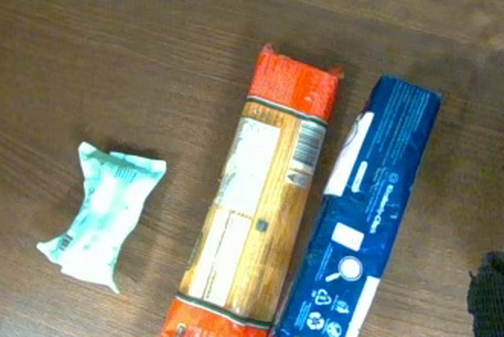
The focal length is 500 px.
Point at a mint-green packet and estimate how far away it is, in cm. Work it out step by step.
Location: (105, 212)
Edge pixels: (73, 278), (123, 153)
Size in pixels = √((123 − 73)² + (278 − 153)²) = 135 px
Real size ≈ 11.6 cm
Depth = focal length × real size ÷ size in pixels = 500 × 11.6 ÷ 135 = 43.0 cm
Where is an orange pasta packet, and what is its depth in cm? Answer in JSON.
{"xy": [258, 212], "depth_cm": 42.7}
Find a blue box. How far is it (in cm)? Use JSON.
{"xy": [358, 237], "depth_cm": 37.8}
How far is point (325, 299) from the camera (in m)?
0.365
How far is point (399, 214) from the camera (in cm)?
38.6
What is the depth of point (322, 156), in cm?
46.8
